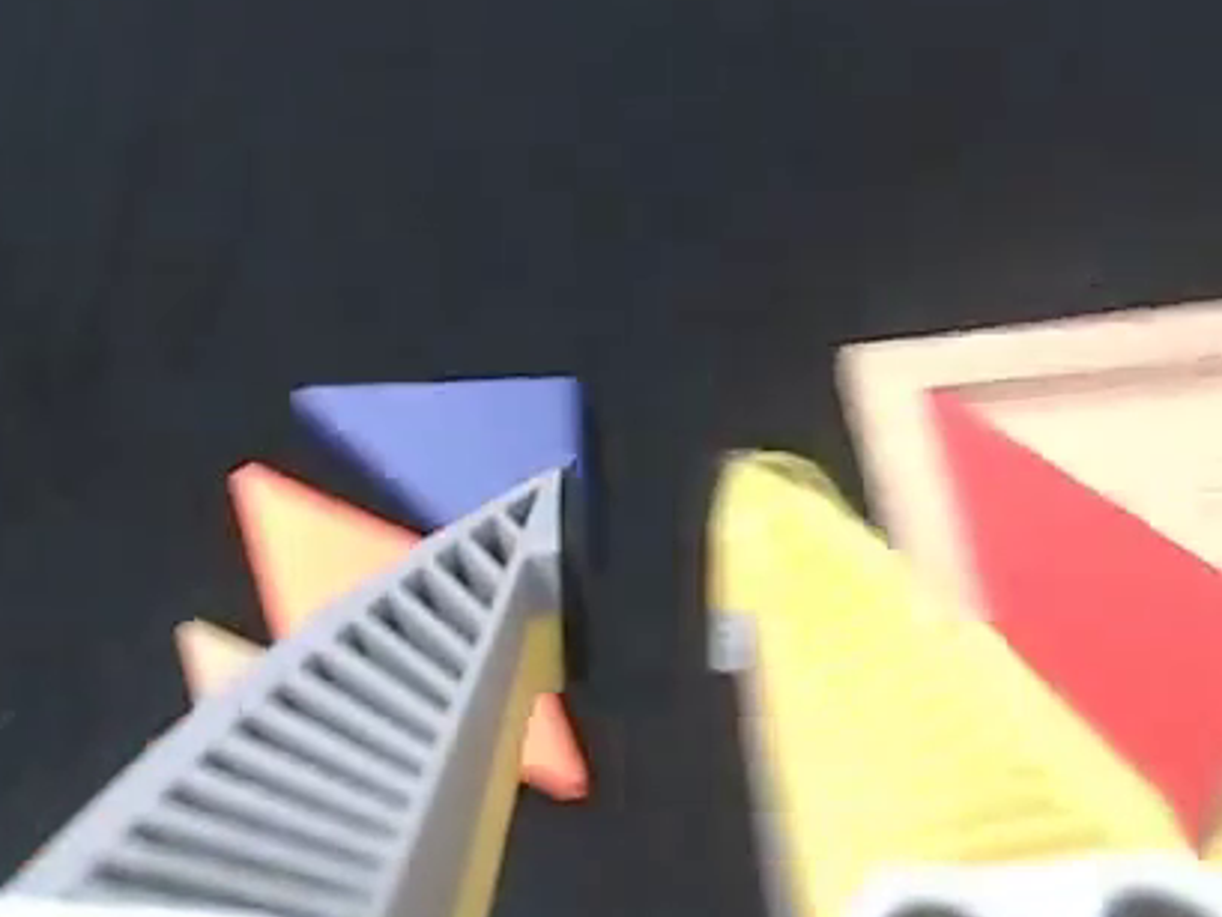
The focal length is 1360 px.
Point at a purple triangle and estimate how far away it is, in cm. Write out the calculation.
Position in the image: (449, 431)
Endpoints: (344, 459), (583, 448)
Size in the image = √((583 − 344)² + (459 − 448)²) = 239 px
Actual size ≈ 4.1 cm
Depth = focal length × actual size / size in the image = 1360 × 4.1 / 239 = 23.3 cm
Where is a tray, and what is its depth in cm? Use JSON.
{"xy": [1124, 362], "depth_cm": 24.3}
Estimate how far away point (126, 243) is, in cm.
24.9
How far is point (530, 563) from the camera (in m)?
0.11
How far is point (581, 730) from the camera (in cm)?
20.6
